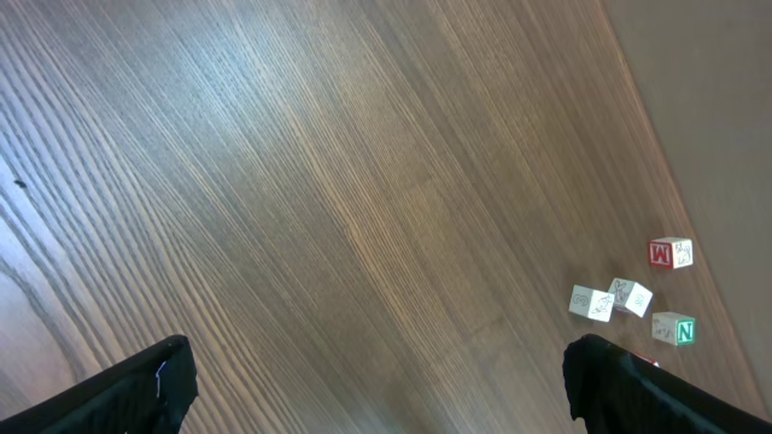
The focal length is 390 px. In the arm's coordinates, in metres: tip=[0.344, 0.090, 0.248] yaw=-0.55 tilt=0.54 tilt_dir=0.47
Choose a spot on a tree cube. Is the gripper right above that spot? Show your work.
Tree cube: pixel (591, 305)
Where the gripper would land: (298, 253)
Offset right in the picture ~ 0.298 m
Offset up in the picture ~ -0.058 m
Picture right, in the arm's axes = (cos(yaw), sin(yaw)) = (cos(-0.55), sin(-0.55)) = (0.853, -0.523)
Picture up, in the arm's axes = (-sin(yaw), cos(yaw)) = (0.523, 0.853)
Move = offset right * picture right + offset up * picture up = 0.298 * (0.853, -0.523) + (-0.058) * (0.523, 0.853) = (0.224, -0.205) m
Target = tip + move = (0.344, 0.090) + (0.224, -0.205) = (0.568, -0.115) m
Length of the move = sqrt(0.224**2 + (-0.205)**2) = 0.304 m
Lined up (within 0.02 m)? 0.304 >= 0.02, so no
